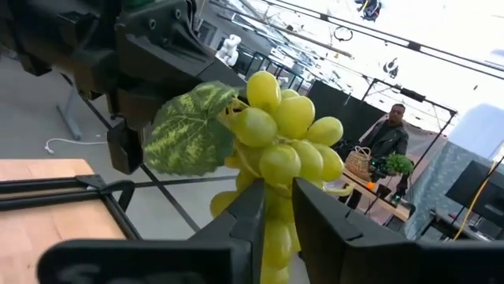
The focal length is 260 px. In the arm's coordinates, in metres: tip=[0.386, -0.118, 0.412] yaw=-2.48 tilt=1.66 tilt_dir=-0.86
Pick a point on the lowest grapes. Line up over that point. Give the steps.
Lowest grapes: at (277, 225)
Where the gripper would land: (277, 187)
Offset right in the picture: about 0.007 m
Offset up in the picture: about -0.002 m
Picture right, in the arm's axes = (cos(yaw), sin(yaw)) = (cos(-2.48), sin(-2.48)) = (-0.789, -0.614)
Picture up, in the arm's axes = (-sin(yaw), cos(yaw)) = (0.614, -0.789)
Move = offset right * picture right + offset up * picture up = 0.007 * (-0.789, -0.614) + (-0.002) * (0.614, -0.789) = (-0.007, -0.003) m
Target = tip + move = (0.386, -0.118) + (-0.007, -0.003) = (0.379, -0.121) m
Length of the move = sqrt((-0.007)^2 + (-0.003)^2) = 0.008 m
Lined up to begin with (within 0.02 m)? 0.008 < 0.02, so yes
